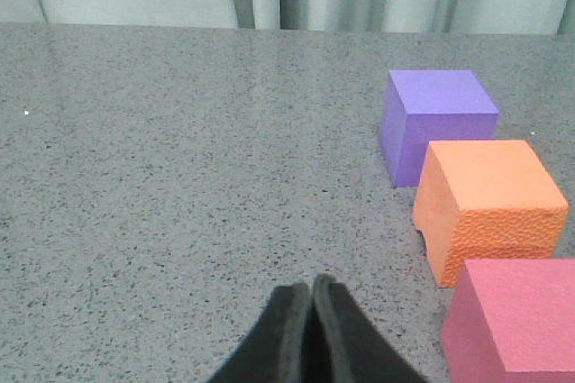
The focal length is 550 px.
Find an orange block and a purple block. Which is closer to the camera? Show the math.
Orange block: at (489, 200), depth ≈ 28.6 cm
Purple block: at (431, 105), depth ≈ 36.0 cm
Compare the depths: 28.6 < 36.0
Closer to the camera: orange block
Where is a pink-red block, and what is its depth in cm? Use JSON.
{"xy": [548, 363], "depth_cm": 21.1}
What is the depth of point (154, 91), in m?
0.476
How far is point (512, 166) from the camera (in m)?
0.310
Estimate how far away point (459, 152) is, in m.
0.319
